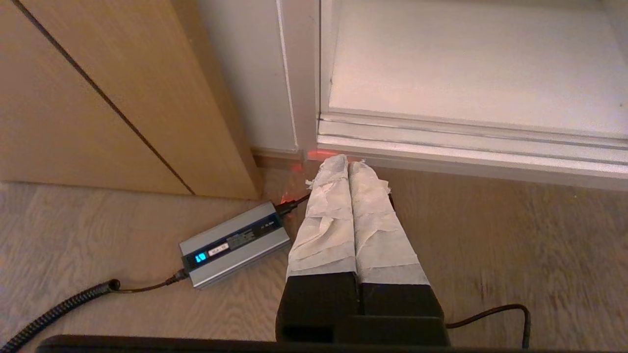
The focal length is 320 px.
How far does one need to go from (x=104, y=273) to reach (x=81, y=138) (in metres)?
0.339

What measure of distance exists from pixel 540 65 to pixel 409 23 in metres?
0.373

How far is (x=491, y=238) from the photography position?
0.733 m

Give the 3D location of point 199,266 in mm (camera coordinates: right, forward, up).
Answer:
(-240, 671, -188)

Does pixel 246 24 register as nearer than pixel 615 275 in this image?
Yes

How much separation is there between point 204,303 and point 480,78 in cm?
88.2

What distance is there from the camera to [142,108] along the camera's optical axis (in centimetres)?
44.8

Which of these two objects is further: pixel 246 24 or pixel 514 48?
pixel 514 48

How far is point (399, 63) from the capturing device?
860 millimetres

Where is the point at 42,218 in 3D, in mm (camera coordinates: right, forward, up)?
(-654, 766, -99)

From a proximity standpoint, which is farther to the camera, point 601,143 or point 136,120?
point 601,143

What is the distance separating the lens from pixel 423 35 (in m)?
0.901

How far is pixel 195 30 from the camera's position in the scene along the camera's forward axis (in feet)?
1.140

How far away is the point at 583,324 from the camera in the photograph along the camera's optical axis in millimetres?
654

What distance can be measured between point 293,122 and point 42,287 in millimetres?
669

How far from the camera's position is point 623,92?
2.667ft

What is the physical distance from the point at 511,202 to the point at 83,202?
1.054m

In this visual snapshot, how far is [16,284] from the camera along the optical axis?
70.7 cm

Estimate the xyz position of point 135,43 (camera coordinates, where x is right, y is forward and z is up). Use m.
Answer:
(-0.192, 0.342, 0.146)

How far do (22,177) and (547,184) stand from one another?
4.136ft

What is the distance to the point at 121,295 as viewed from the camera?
2.297 feet
